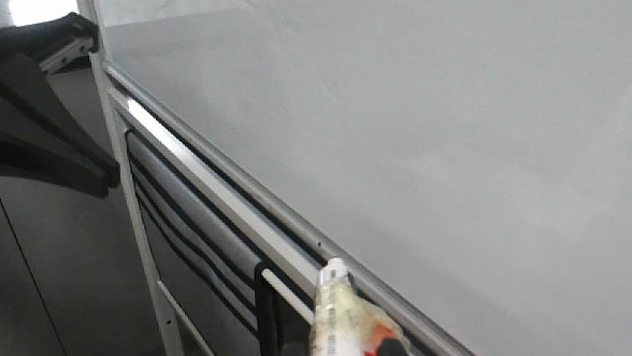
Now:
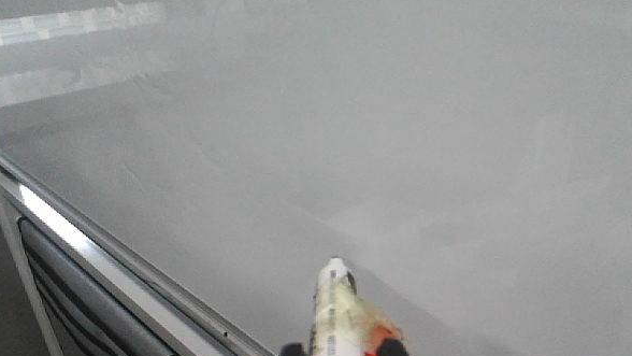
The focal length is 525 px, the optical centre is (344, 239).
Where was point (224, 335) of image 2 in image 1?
[317, 244]
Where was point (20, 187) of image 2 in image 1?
[130, 101]
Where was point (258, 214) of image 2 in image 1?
[366, 142]
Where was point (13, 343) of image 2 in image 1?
[109, 241]
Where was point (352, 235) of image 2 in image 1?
[450, 165]
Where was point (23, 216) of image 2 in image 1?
[131, 128]
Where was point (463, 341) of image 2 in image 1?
[536, 261]
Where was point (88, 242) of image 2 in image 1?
[194, 156]
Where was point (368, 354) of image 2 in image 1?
moved
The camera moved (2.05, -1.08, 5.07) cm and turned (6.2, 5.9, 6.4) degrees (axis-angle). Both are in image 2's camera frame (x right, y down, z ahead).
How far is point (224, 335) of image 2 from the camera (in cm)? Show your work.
Match in image 1: (317, 244)
Lens distortion: small
Without the rotation = (317, 244) rotated by (-6.2, -5.9, -6.4) degrees = (266, 307)
Disparity in x = 266 − 224 = 42 px
Pixels from centre = 266 − 344 = -78 px
Depth = (focal length × move right − pixels from centre × move ahead) ÷ disparity = (525 × 2.05 − (-78) × 5.07) ÷ 42 = (1076.25 − (-395.46)) ÷ 42 = 1471.71 ÷ 42 = 35.0 cm
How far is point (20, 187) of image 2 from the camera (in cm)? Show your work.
Match in image 1: (130, 101)
Lens distortion: small
Without the rotation = (130, 101) rotated by (-6.2, -5.9, -6.4) degrees = (58, 183)
Disparity in x = 58 − 20 = 38 px
Pixels from centre = 58 − 344 = -286 px
Depth = (focal length × move right − pixels from centre × move ahead) ÷ disparity = (525 × 2.05 − (-286) × 5.07) ÷ 38 = (1076.25 − (-1450.02)) ÷ 38 = 2526.27 ÷ 38 = 66.5 cm
